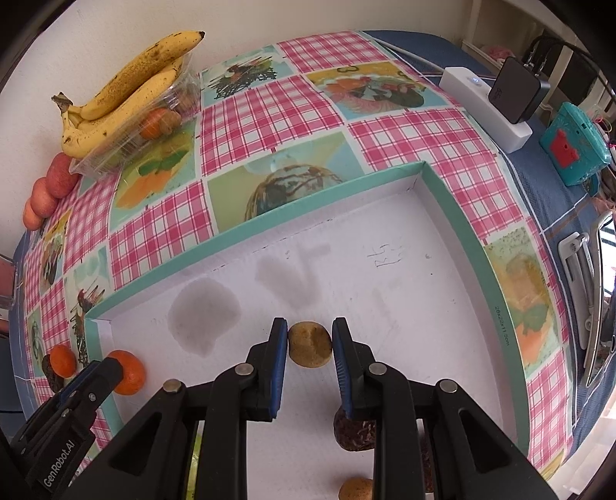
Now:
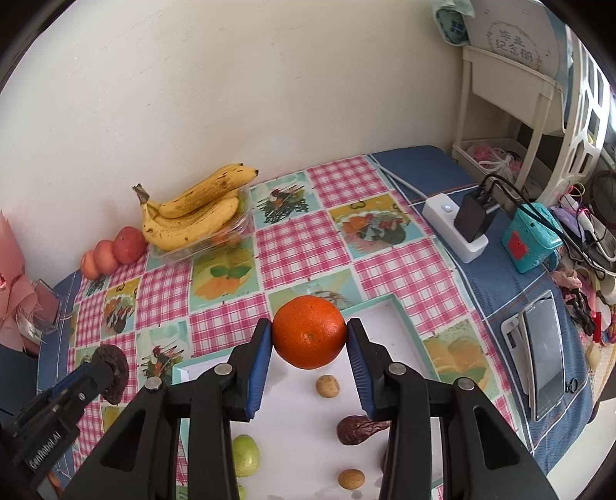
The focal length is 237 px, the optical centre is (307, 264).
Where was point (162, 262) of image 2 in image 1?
[93, 180]
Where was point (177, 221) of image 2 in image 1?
[102, 120]
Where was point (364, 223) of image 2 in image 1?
[358, 84]
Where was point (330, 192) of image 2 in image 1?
[308, 59]
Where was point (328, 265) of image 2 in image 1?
[306, 128]
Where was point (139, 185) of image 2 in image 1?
[60, 94]
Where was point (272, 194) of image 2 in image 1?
[229, 70]
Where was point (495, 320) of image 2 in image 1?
[552, 237]
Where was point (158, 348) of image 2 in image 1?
[82, 293]
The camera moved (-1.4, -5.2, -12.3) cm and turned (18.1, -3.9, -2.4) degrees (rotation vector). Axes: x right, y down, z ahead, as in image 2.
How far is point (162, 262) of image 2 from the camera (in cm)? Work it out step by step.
Same point in image 1: (93, 180)
Lens distortion: too large to triangulate
Depth ≈ 39.3 cm
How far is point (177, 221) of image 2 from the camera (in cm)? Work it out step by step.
Same point in image 1: (102, 120)
Lens distortion: too large to triangulate
Depth ≈ 35.0 cm
